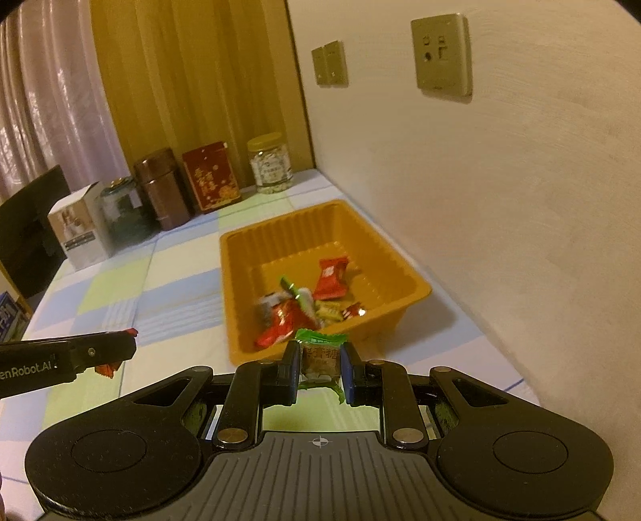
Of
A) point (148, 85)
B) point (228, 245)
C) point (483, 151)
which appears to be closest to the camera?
point (483, 151)

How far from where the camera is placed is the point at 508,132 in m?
0.193

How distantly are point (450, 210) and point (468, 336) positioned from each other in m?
0.148

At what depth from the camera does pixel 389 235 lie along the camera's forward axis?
19.94 inches

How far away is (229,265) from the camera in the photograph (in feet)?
1.299

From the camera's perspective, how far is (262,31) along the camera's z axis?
1.822ft

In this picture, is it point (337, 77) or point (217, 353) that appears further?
point (337, 77)

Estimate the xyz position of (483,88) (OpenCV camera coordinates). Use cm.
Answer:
(14.5, -16.6, 19.5)

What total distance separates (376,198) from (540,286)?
0.344m

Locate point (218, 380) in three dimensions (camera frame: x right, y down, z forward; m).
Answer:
(-0.031, 0.032, 0.086)

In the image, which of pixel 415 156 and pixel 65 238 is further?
pixel 65 238

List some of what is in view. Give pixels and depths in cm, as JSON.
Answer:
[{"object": "orange tray", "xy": [237, 288], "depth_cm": 37.1}, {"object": "green-edged candy", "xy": [320, 357], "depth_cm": 13.0}]

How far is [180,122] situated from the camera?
24.90 inches

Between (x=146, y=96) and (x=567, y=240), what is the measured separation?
0.850 meters

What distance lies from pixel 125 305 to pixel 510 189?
1.983ft

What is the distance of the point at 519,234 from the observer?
0.734ft

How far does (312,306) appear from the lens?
367mm

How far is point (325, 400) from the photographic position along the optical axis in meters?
0.287
